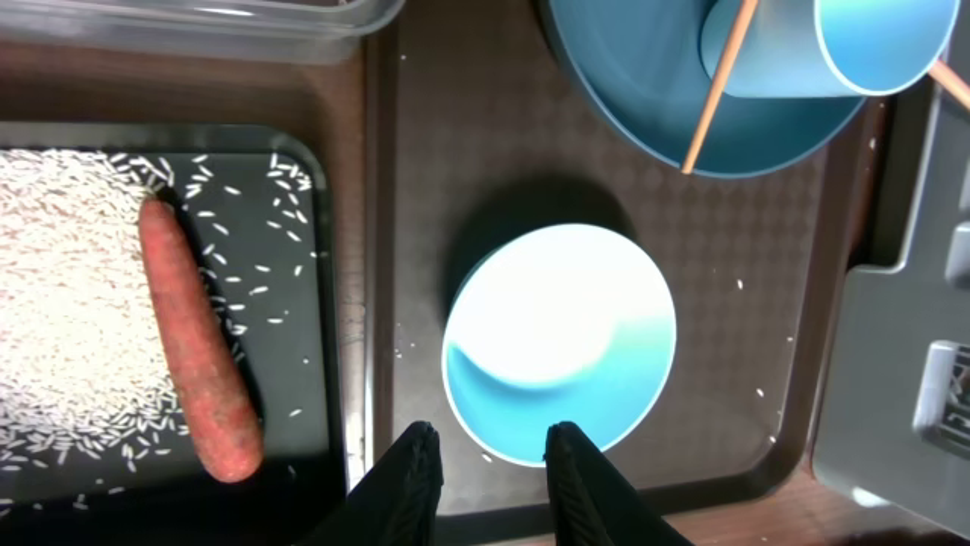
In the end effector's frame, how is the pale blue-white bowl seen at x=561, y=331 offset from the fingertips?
Right 0.041 m; down 0.079 m; forward 0.165 m.
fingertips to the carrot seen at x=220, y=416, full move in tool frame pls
Left 0.118 m; down 0.079 m; forward 0.095 m.
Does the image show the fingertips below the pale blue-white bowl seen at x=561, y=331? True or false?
True.
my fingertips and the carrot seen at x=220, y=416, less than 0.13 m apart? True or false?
False.
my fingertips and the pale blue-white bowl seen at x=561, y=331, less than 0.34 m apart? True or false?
True.
